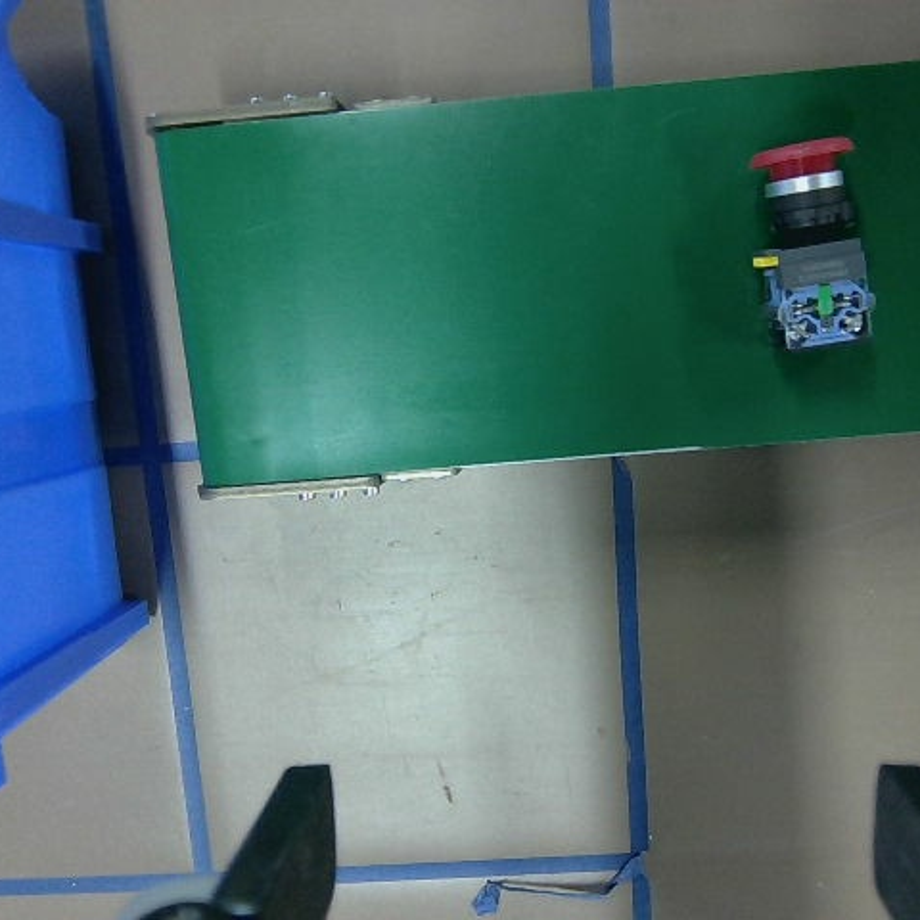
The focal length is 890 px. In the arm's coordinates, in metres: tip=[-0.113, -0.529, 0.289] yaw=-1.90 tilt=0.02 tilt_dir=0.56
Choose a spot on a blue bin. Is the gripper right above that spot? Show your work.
Blue bin: pixel (29, 604)
Where the gripper would land: (580, 516)
Gap right in the image ~ -0.238 m
Gap up in the image ~ -0.020 m
Image right, in the arm's axes = (cos(yaw), sin(yaw)) = (cos(-1.90), sin(-1.90)) = (-0.323, -0.946)
Image up, in the arm's axes = (-sin(yaw), cos(yaw)) = (0.946, -0.323)
Move = gap right * image right + gap up * image up = -0.238 * (-0.323, -0.946) + (-0.020) * (0.946, -0.323) = (0.058, 0.232) m
Target = tip + move = (-0.113, -0.529) + (0.058, 0.232) = (-0.055, -0.297) m
Distance to move = sqrt(0.058**2 + 0.232**2) = 0.239 m
Lined up (within 0.02 m)? 0.239 >= 0.02, so no
